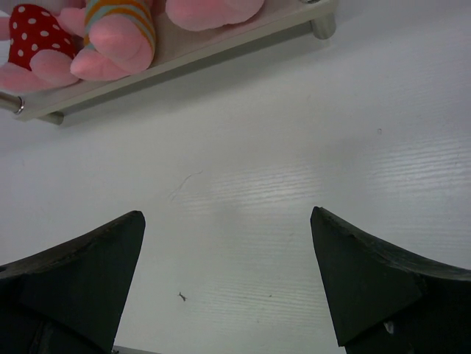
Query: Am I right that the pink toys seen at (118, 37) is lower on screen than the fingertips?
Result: no
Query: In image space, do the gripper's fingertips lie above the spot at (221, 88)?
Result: no
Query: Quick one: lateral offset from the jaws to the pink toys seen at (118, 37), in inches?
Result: left: 4.0
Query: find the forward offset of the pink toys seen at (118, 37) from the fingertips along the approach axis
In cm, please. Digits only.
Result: 18.6
